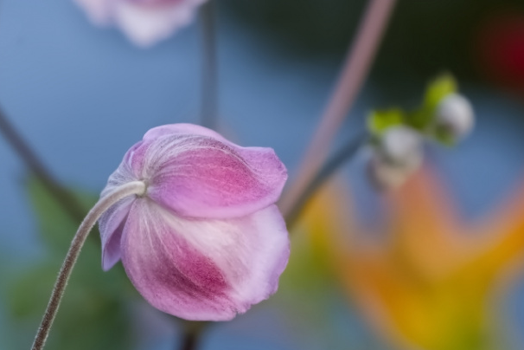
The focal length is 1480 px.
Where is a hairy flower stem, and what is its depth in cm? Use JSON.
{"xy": [55, 304], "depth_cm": 25.8}
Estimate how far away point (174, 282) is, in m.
0.28
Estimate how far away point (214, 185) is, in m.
0.28
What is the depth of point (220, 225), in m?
0.28
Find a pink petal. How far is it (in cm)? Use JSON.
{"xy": [202, 261], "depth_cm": 28.1}
